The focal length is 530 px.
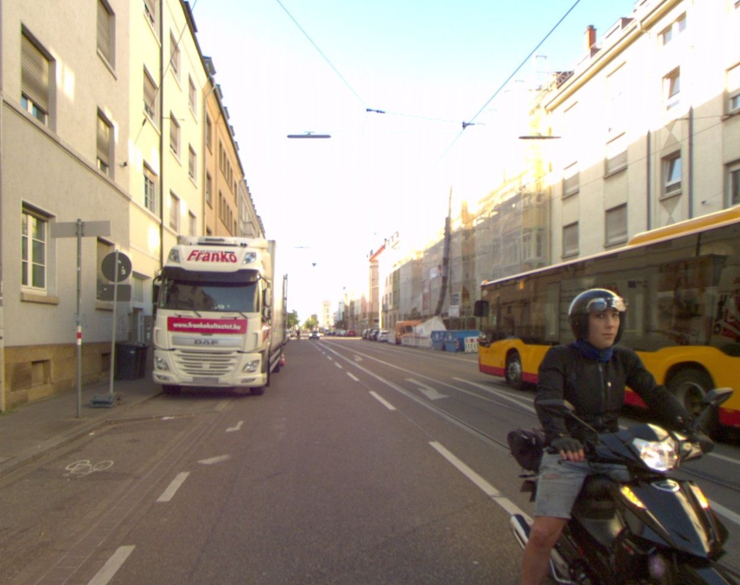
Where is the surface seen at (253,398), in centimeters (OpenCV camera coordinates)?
(-280, 248, 1207)

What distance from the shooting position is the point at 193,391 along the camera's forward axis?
10.9 metres

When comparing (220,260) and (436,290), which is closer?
(220,260)

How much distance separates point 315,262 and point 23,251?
2409 centimetres

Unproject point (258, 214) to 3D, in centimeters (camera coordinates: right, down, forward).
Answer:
(-1357, -909, 6306)

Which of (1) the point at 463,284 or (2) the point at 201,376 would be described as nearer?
(2) the point at 201,376

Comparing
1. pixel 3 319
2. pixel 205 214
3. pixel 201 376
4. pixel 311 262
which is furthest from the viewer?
pixel 311 262

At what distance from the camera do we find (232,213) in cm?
4022

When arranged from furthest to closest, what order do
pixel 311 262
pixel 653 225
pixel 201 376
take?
pixel 311 262, pixel 653 225, pixel 201 376

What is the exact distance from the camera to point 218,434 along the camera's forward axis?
8.15 metres

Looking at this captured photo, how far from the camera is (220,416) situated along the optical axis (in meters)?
9.81

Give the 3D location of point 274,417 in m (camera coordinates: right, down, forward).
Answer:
(-1.85, 2.36, 9.73)

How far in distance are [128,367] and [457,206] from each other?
35.0 metres

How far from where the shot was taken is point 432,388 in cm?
1449

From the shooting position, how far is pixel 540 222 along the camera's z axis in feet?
109

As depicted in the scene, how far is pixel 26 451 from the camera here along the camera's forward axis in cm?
639

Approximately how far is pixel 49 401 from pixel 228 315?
4.10 m

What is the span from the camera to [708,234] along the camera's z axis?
7611 millimetres

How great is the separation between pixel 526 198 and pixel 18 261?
93.9ft

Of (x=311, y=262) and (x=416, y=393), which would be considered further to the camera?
(x=311, y=262)

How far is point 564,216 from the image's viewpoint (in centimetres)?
3128

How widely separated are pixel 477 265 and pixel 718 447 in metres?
37.9

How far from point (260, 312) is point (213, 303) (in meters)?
1.03
